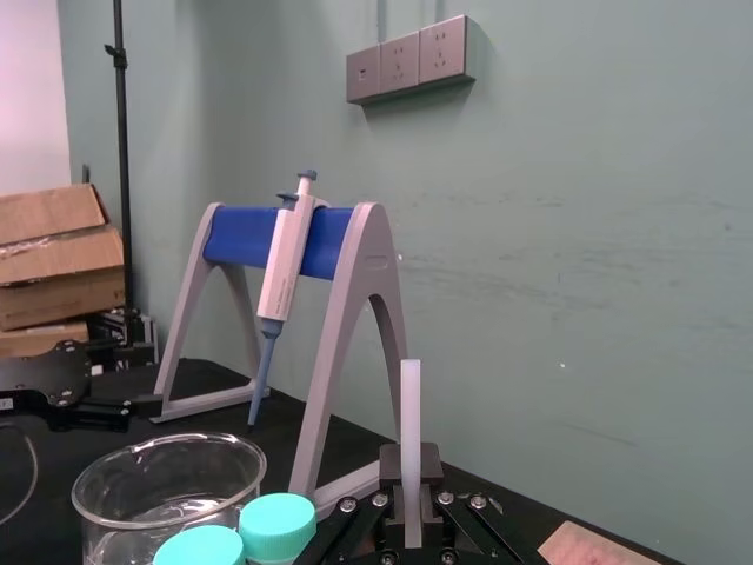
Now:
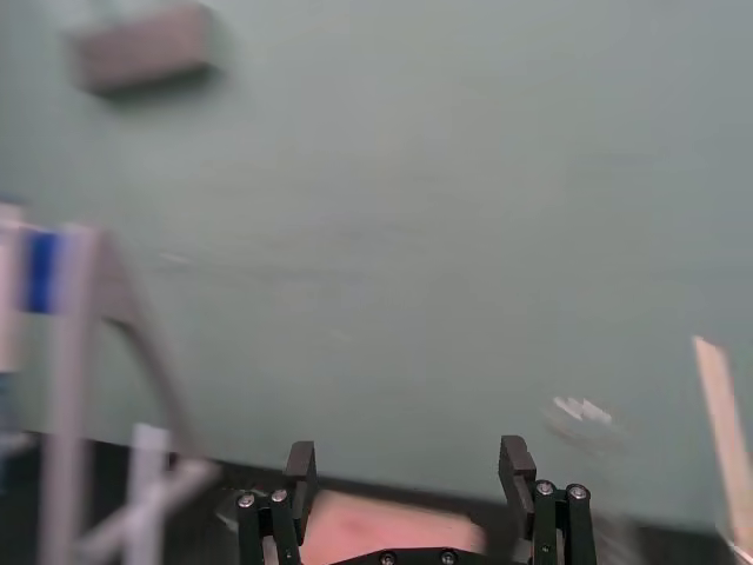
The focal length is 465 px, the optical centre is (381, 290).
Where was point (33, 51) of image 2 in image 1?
[316, 71]
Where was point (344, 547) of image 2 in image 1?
out of view
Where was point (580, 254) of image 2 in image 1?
out of view
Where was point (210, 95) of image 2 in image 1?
[460, 105]
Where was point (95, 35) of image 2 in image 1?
[369, 53]
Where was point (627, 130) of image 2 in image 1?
out of view
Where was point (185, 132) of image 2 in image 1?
[430, 139]
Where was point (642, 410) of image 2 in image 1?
out of view
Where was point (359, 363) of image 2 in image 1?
[573, 393]
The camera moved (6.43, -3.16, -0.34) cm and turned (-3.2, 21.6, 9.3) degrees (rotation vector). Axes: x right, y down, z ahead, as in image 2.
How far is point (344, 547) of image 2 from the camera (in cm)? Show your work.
In image 1: out of view, so can't triangulate
Depth ≈ 30.6 cm
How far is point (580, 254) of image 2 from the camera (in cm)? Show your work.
In image 1: out of view, so can't triangulate
Depth ≈ 58.7 cm
